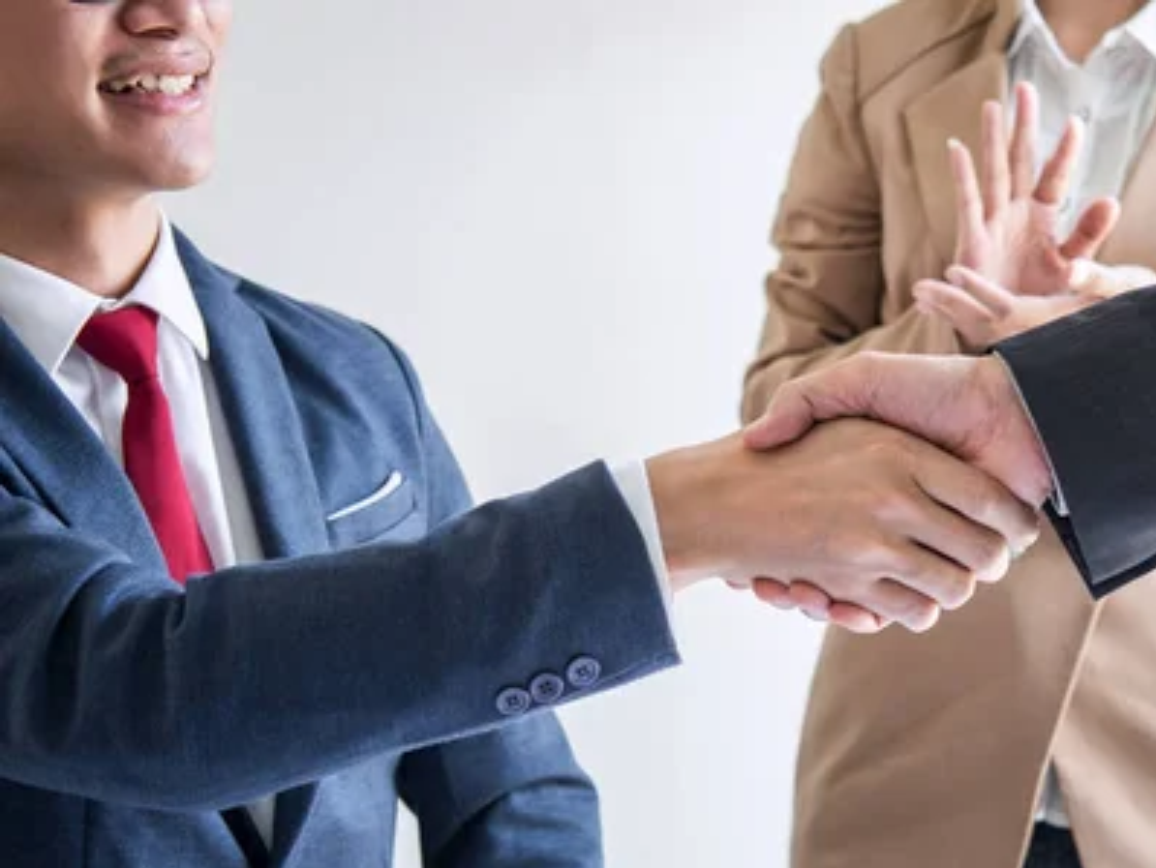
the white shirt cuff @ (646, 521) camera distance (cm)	164
